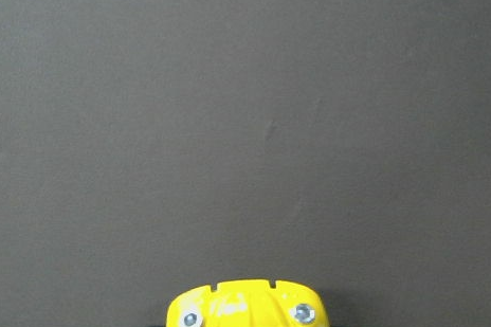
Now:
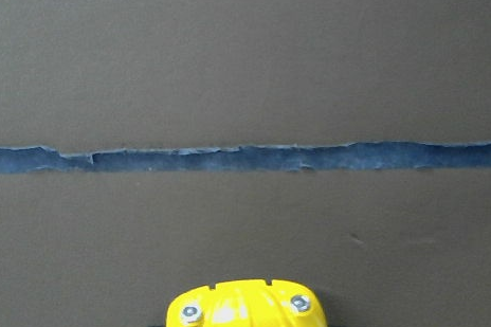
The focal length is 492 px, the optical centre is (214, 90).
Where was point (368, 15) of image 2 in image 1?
[414, 281]
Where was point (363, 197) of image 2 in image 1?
out of view
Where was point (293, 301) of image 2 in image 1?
moved
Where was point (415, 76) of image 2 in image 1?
out of view
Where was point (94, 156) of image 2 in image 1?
out of view
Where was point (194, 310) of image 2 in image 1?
moved
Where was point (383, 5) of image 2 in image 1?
[429, 270]
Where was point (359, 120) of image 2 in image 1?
out of view
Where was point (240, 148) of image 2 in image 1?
out of view
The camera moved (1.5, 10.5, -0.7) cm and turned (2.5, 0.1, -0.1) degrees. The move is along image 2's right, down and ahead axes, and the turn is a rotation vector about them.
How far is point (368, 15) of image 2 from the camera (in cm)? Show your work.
In image 1: (414, 281)
Lens distortion: small
With the camera's turn undone = (414, 281) rotated by (-2.5, -0.1, 0.1) degrees = (416, 306)
Disparity in y = 306 - 15 = 291 px
Pixels from centre = 306 - 90 = 216 px
Depth = (focal length * move down - pixels from centre * move ahead) / disparity = (492 * 10.5 - 216 * (-0.7)) / 291 = (5166 - (-151.2)) / 291 = 5317.2 / 291 = 18.3 cm
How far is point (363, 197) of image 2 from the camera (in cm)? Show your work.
In image 1: out of view, so can't triangulate
Depth by eye ~ 17.0 cm
